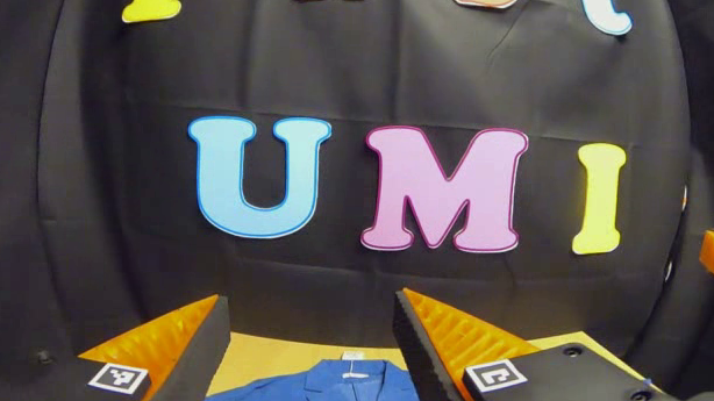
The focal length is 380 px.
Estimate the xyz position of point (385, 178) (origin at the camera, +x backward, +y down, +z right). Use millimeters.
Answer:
(-821, -54, 63)

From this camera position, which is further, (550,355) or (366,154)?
(366,154)

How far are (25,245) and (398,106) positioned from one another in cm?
104.8

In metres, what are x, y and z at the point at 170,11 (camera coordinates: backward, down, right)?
(-0.771, -0.559, -0.489)

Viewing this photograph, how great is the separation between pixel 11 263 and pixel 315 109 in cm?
92.5

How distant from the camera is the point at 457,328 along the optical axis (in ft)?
0.402

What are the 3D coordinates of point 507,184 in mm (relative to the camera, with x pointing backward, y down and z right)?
(-808, -31, 347)

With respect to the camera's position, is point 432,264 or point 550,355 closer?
point 550,355

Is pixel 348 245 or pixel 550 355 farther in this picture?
pixel 348 245

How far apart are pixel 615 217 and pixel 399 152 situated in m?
0.584

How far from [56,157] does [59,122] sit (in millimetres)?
113

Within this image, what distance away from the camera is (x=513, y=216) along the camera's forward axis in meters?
0.819

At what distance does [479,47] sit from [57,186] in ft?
3.855

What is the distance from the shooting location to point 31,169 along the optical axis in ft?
2.352

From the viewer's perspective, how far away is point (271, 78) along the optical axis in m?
0.802

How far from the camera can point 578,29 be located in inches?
29.04

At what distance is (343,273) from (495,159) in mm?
457

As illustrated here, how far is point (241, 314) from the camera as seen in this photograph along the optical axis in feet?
2.950

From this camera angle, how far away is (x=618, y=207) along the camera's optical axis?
75.7 centimetres

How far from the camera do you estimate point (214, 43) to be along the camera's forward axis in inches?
30.97

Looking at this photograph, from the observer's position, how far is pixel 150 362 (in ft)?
0.291
